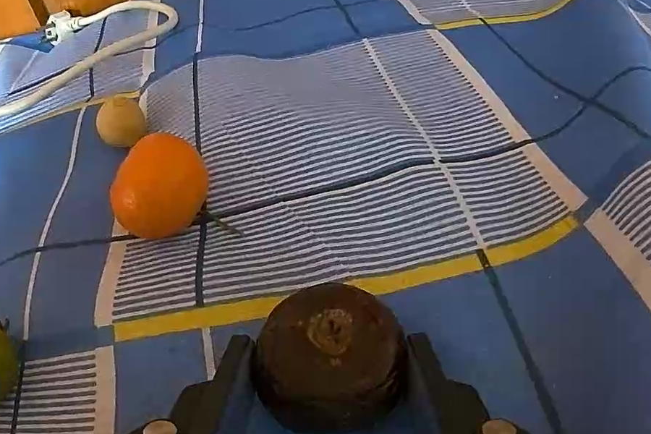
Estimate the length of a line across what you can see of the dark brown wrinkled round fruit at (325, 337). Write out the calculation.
Real span ≈ 3.9 cm
Edges: (319, 285), (336, 432)
Span in the image = √((336 - 319)² + (432 - 285)²) = 148 px
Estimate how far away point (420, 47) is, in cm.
22.5
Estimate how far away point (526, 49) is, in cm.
21.5
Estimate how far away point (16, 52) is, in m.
0.302
